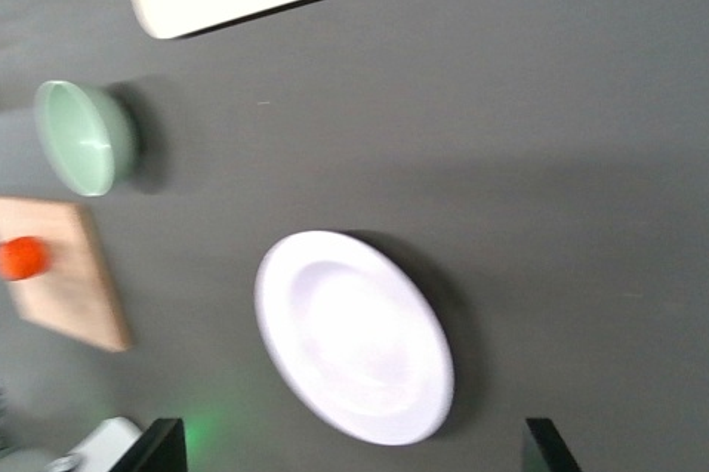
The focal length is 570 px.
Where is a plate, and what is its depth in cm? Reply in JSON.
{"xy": [355, 338], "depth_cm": 55.7}
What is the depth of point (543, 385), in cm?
45.9
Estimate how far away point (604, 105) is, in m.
0.362
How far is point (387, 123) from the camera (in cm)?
46.2
